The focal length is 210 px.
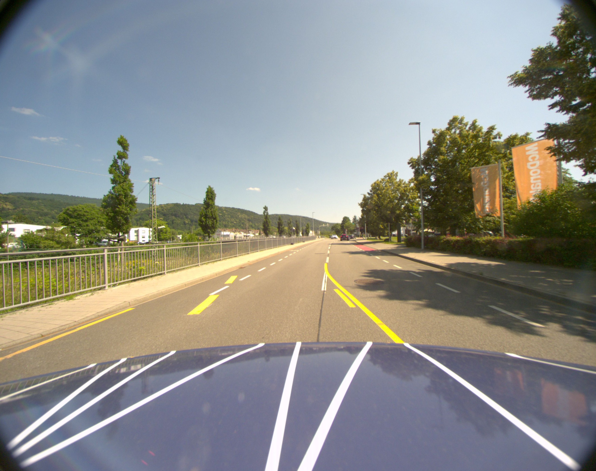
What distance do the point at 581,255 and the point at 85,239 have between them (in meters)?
101

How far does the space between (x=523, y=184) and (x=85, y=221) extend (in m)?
103

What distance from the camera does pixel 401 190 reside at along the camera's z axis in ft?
98.6

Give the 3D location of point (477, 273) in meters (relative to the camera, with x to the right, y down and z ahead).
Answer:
(6.31, 1.26, 7.41)

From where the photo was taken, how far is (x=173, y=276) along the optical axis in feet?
30.5

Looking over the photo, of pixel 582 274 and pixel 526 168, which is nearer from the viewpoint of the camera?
pixel 582 274

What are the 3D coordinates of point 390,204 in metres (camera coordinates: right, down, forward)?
(13.41, -4.88, 30.72)

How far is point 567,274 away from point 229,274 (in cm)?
1224

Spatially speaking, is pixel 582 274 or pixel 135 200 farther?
pixel 135 200

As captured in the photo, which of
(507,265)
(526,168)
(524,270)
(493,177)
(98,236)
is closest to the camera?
(524,270)

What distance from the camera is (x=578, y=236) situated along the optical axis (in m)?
8.75

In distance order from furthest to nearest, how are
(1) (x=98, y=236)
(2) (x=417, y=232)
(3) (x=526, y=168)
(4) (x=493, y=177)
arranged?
1. (1) (x=98, y=236)
2. (2) (x=417, y=232)
3. (4) (x=493, y=177)
4. (3) (x=526, y=168)

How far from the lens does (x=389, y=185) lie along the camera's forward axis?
30.4 m

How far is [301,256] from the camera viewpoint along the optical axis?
17079mm

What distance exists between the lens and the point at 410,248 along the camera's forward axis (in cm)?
1837

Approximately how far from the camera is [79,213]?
7012 cm

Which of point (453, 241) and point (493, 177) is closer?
point (453, 241)

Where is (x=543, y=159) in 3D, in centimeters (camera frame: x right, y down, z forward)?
(1269, -409, 1088)

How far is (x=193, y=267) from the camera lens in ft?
36.1

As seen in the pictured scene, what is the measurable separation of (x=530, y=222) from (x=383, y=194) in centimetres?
2260

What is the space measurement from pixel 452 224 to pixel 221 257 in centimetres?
1674

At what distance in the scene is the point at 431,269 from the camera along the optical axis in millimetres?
9347

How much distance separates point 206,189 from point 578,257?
742 inches
